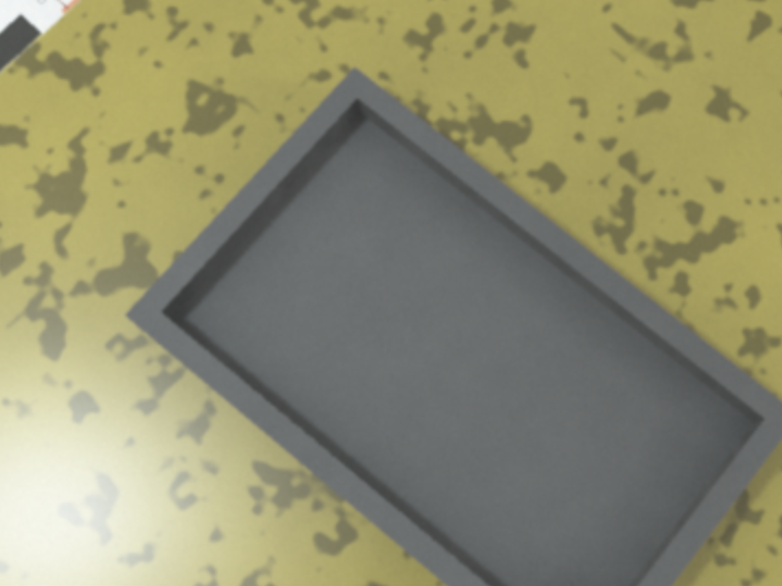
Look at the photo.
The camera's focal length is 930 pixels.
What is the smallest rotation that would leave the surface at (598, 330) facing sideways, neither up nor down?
90 deg
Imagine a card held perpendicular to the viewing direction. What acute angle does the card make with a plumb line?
75 deg
